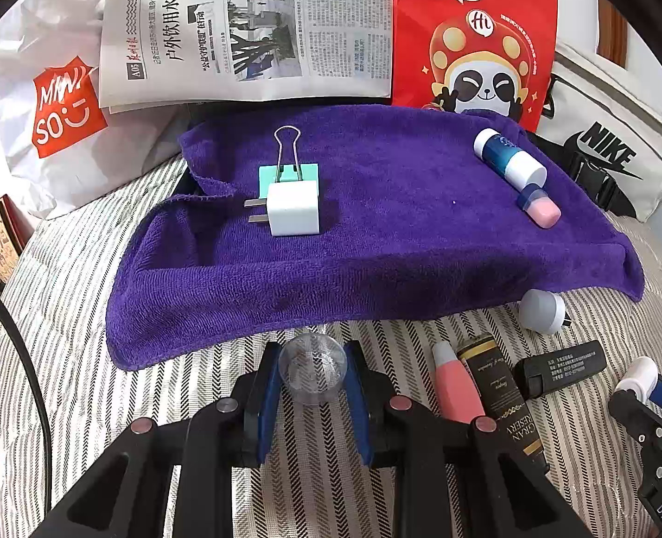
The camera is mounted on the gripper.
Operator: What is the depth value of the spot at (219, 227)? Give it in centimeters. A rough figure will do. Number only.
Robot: 17
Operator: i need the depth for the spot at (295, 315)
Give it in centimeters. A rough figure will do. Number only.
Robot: 13
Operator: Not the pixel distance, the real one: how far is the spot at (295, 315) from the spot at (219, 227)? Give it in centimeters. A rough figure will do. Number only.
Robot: 8
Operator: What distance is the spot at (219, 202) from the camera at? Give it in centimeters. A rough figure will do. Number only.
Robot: 16
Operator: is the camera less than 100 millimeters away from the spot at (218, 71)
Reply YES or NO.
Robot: NO.
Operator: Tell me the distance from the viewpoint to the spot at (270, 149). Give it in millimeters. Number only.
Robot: 238
